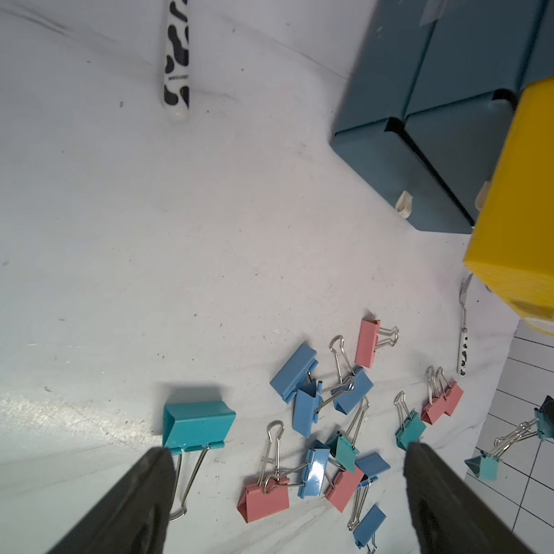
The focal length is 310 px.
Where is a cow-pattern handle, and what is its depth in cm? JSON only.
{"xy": [464, 331], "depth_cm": 54.9}
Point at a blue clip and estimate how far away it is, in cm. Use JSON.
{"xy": [297, 370], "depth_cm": 30.0}
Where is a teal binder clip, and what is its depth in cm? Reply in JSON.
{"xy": [411, 426], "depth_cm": 46.4}
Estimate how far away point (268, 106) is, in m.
0.254
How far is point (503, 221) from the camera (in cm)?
16.5
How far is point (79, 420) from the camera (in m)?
0.207
